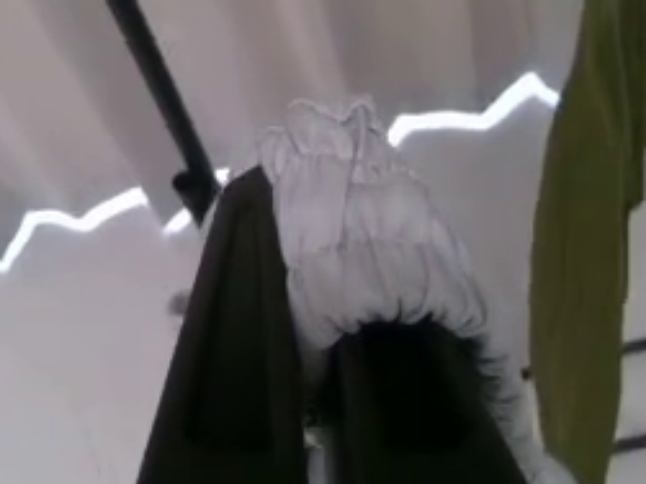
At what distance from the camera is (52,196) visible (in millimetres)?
1573

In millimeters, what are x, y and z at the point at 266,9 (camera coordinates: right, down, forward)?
(-96, -380, 1348)

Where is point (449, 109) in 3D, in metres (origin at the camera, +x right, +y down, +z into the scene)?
(0.232, -0.253, 1.621)

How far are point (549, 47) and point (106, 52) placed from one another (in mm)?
781

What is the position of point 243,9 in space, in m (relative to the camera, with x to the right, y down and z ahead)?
(-0.132, -0.378, 1.336)

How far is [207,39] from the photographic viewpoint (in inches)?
53.80

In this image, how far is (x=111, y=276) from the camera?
1.599 metres

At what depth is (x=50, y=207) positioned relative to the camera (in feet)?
5.219

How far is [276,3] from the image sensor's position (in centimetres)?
134.3

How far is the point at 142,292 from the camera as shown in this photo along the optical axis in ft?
5.132

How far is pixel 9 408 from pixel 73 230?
0.387 m

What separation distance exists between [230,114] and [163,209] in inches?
9.44

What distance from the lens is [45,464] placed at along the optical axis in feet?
4.642

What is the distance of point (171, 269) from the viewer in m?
1.579

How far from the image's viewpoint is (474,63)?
1532 millimetres

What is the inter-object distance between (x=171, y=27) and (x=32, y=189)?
454 millimetres
